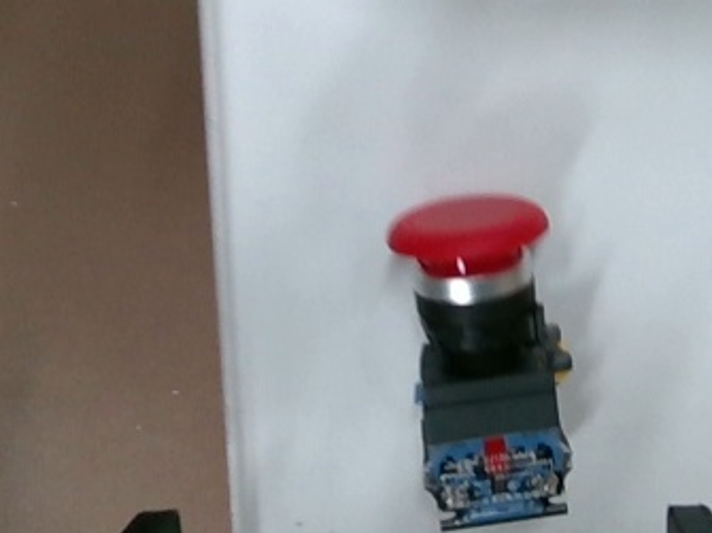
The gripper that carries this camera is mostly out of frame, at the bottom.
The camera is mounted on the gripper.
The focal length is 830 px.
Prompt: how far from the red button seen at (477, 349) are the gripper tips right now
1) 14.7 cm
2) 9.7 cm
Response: 2)

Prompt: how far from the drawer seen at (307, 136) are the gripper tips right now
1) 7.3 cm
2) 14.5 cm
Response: 2)

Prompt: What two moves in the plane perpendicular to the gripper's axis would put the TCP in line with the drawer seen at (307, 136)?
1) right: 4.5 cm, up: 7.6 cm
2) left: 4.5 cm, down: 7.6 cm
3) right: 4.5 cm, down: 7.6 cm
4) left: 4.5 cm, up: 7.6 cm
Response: 4)

